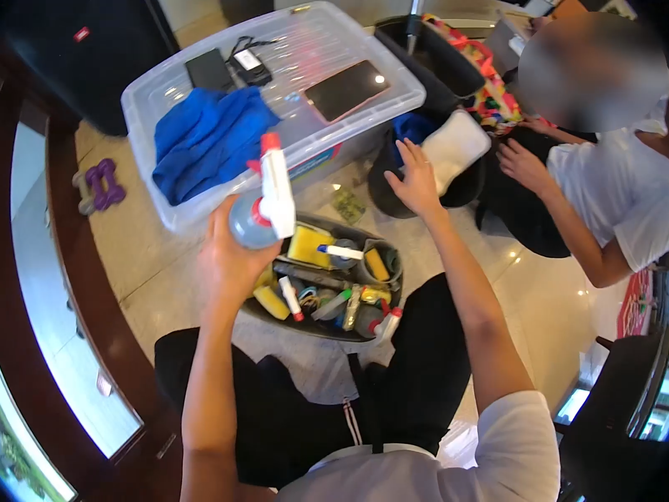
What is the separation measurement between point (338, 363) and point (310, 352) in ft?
0.279

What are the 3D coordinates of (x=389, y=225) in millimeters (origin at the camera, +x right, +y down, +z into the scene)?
(158, -72, 722)

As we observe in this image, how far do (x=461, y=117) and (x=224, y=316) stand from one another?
0.588 meters

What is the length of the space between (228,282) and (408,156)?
1.204 feet

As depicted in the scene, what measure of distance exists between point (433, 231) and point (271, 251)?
260 millimetres

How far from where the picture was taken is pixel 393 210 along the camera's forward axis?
0.717 meters

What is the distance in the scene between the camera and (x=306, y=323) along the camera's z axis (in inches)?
21.87

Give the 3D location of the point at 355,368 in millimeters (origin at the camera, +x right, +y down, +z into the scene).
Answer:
(47, 252, 510)

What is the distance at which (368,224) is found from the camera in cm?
71.2

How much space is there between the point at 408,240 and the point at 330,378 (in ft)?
1.487

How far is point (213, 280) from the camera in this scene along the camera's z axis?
0.273m

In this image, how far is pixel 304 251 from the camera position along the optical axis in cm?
55.9

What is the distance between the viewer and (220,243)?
0.275 meters

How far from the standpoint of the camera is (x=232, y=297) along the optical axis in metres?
0.276

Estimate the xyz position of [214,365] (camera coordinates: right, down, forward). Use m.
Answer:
(-0.139, 0.136, 0.255)

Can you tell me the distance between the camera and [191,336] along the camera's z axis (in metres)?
0.306

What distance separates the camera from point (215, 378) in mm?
254
